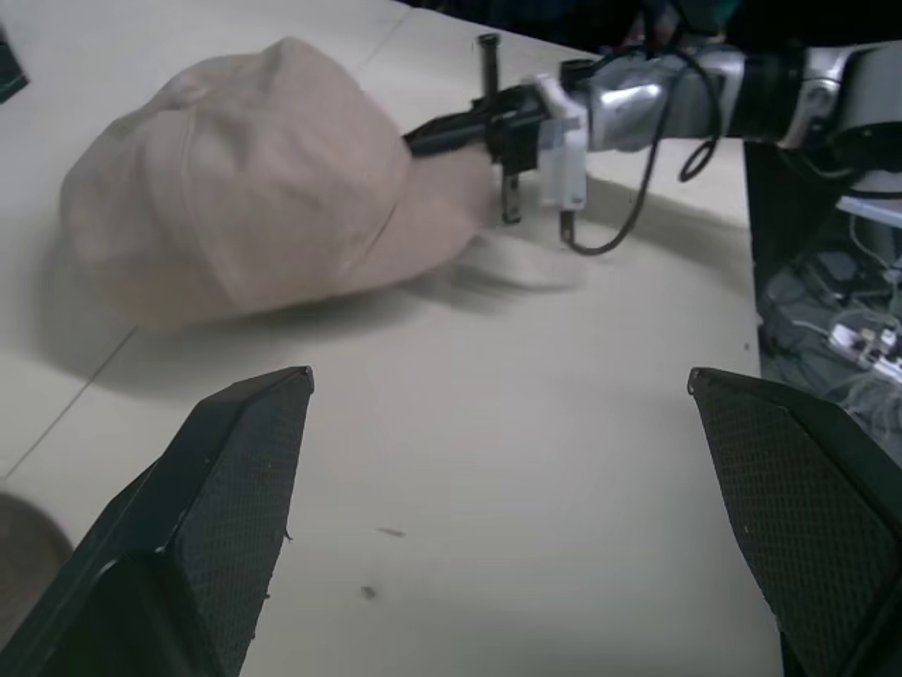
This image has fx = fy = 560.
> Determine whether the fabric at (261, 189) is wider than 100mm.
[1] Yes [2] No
[1]
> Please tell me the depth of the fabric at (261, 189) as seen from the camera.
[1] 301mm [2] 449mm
[1]
